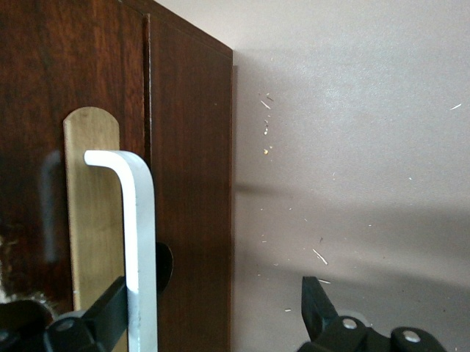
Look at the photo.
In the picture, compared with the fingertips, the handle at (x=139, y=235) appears higher.
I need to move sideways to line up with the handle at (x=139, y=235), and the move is 0.034m left.
